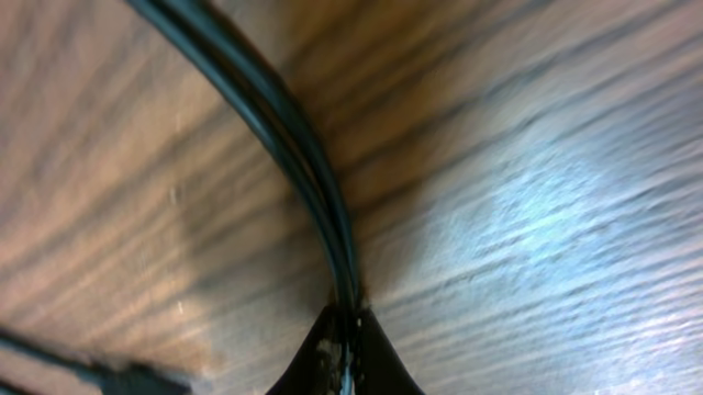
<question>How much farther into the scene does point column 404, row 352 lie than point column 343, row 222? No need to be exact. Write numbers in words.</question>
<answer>One inch.</answer>
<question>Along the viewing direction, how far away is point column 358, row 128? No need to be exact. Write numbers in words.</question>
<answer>Three inches.</answer>
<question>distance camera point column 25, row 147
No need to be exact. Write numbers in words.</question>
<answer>Three inches.</answer>
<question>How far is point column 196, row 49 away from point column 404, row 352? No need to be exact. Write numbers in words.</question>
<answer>Four inches.</answer>
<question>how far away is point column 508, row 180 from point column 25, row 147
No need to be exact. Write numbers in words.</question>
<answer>Four inches.</answer>
